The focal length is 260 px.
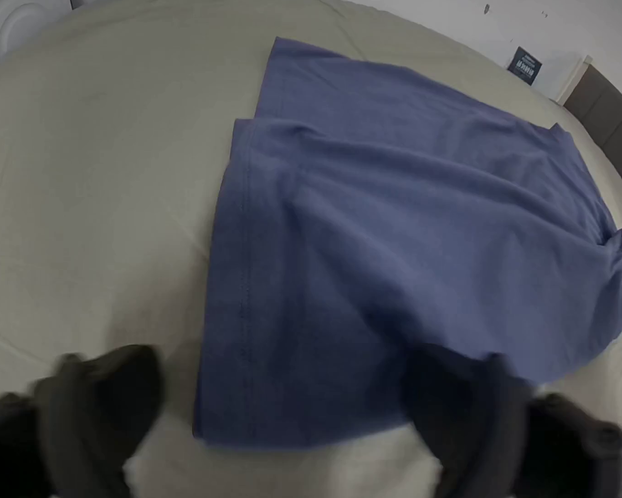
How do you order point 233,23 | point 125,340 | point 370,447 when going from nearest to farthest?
point 125,340
point 370,447
point 233,23

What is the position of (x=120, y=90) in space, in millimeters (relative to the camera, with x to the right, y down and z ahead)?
(-150, -125, 141)

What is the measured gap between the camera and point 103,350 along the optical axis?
3.19 inches

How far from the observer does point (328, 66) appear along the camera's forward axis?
19.5 cm

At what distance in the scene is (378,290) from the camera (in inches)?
5.50

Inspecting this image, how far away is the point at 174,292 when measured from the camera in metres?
0.101

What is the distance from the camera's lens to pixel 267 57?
0.641 ft

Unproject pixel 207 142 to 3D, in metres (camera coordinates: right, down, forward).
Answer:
(-0.061, -0.063, 0.137)

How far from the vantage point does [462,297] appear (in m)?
0.171

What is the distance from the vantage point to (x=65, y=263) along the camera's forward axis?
8.8 centimetres

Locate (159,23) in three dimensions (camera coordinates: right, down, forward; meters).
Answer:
(-0.191, -0.294, 0.208)

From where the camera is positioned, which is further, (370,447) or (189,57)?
(189,57)

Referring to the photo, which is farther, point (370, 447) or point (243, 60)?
point (243, 60)

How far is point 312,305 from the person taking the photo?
0.439 feet

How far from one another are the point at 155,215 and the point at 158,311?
0.048m

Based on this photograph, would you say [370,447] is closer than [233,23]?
Yes

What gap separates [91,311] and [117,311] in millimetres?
14

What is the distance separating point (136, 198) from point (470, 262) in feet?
0.763

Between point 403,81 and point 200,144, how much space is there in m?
0.209

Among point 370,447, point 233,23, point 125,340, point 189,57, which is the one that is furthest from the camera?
point 233,23

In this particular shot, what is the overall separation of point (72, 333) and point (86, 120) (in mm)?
152

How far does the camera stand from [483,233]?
195mm

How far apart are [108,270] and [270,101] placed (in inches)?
5.92
